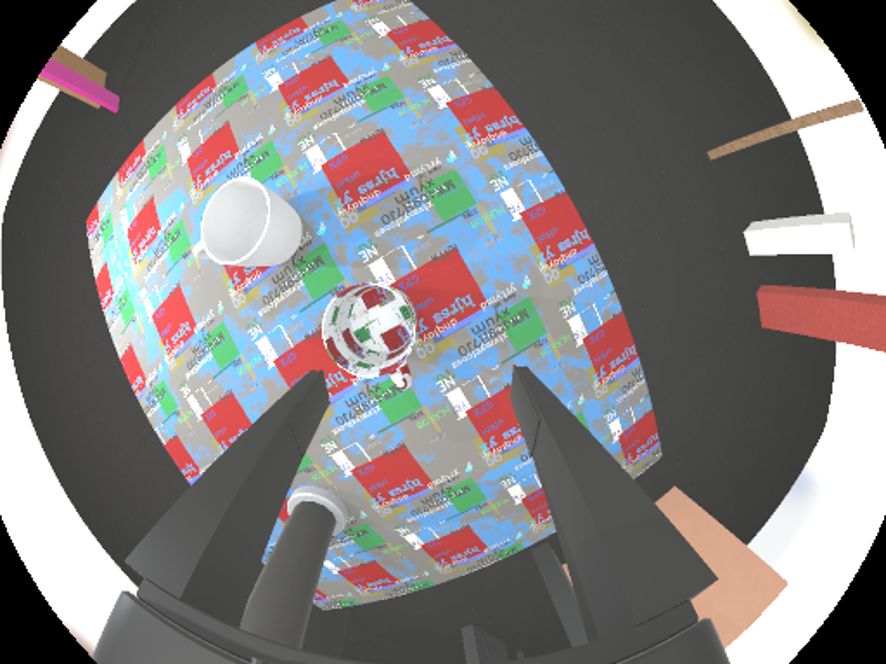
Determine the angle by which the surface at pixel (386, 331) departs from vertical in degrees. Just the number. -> 90
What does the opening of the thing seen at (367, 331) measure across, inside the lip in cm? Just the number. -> 7.5
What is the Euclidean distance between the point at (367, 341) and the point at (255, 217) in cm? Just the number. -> 21.2
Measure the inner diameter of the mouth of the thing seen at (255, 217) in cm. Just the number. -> 8.1
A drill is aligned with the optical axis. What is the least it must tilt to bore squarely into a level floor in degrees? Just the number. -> 9
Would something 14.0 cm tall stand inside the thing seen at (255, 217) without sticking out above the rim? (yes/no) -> No
